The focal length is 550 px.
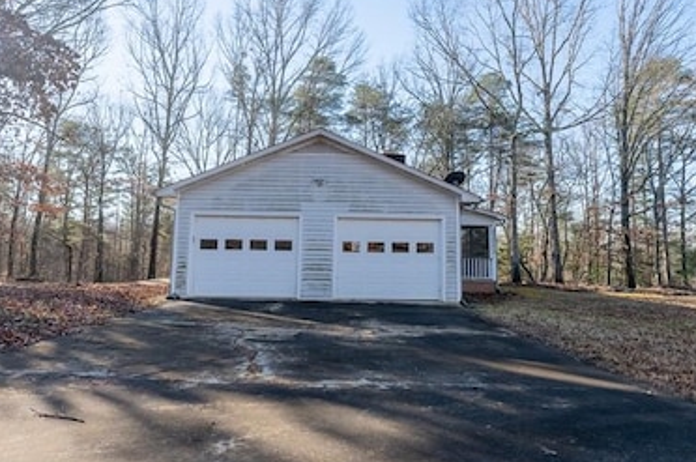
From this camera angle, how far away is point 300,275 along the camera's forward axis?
507 inches

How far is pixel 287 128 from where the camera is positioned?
24.5m

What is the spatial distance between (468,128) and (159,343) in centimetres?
2073

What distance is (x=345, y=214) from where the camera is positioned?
42.5ft

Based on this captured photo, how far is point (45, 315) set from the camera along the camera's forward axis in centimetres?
893

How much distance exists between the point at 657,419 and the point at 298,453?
324cm

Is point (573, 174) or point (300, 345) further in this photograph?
point (573, 174)

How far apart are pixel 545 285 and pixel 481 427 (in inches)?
731

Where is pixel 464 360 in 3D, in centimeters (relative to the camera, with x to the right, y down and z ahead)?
(148, 162, 722)

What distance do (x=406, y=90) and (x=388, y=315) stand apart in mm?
17468

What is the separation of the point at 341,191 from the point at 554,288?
10829 mm

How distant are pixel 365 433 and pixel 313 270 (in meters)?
8.69

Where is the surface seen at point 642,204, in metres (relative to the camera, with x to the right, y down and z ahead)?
(13.78, -1.32, 26.35)

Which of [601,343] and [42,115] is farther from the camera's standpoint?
[42,115]

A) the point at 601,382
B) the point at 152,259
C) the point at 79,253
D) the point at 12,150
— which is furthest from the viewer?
the point at 79,253

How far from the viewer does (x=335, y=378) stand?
599 cm

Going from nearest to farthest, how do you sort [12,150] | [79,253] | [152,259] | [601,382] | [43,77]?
[601,382]
[43,77]
[12,150]
[152,259]
[79,253]

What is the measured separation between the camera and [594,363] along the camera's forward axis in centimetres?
737

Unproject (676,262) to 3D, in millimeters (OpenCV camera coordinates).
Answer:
(16950, 1539, 29399)

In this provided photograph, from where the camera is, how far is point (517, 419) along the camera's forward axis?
480cm

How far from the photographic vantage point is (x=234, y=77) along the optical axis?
24.8 metres

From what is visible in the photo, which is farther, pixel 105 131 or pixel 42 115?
pixel 105 131

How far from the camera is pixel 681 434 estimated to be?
4.67 m
